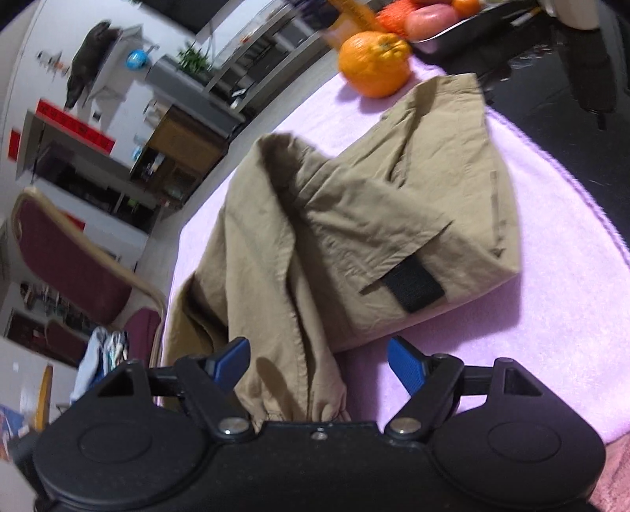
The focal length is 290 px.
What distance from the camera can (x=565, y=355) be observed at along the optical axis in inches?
4.66

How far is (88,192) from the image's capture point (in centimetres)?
297.7

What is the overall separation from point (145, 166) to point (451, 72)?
246.7cm

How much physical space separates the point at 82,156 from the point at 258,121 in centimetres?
263.0

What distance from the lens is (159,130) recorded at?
1.757 m

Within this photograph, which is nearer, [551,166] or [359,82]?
[551,166]

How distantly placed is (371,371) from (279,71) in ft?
7.094

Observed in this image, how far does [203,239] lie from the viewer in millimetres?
549

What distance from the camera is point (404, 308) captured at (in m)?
0.162

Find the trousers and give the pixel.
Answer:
(374,220)

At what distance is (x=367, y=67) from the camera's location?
0.905 ft

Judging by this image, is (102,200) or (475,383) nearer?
(475,383)

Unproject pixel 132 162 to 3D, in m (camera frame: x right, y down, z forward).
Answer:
(-1.777, -1.036, 2.192)

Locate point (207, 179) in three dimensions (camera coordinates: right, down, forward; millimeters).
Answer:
(-922, -759, 2163)

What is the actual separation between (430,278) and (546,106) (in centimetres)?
20.4

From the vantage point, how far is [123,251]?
9.830 feet

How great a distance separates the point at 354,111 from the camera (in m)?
0.359

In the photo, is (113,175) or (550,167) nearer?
(550,167)

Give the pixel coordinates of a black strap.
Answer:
[414,287]
